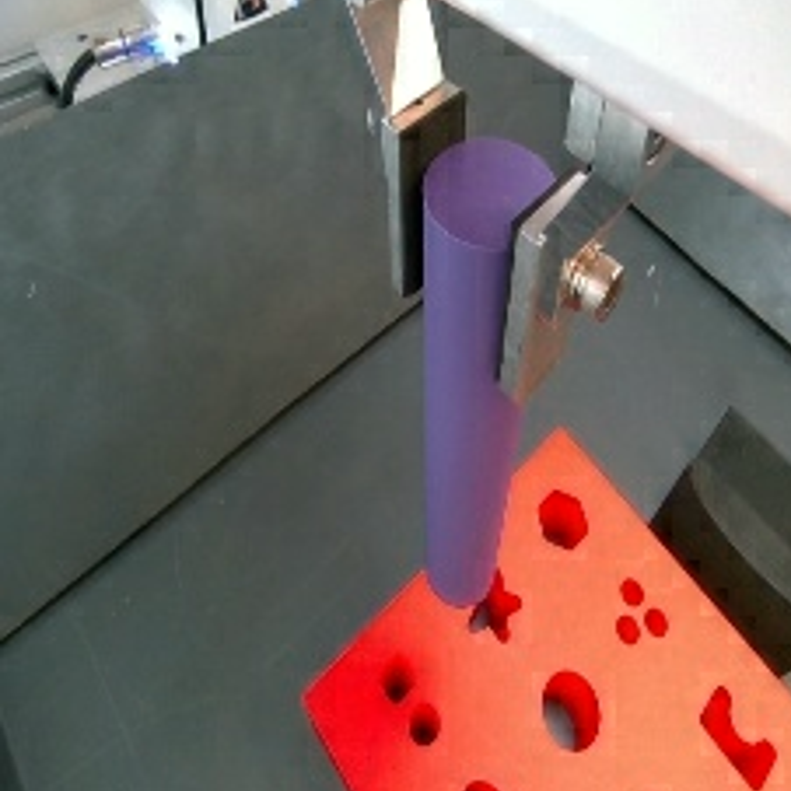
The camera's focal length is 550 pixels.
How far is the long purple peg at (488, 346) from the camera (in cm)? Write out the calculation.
True span ~ 15.3 cm
Edge pixels: (488, 138), (488, 589)
Span in pixels = 589 - 138 = 451 px
Depth = focal length * true span / span in pixels = 550 * 15.3 / 451 = 18.7 cm
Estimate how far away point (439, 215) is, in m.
0.133
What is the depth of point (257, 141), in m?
0.409
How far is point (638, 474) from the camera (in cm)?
45.3
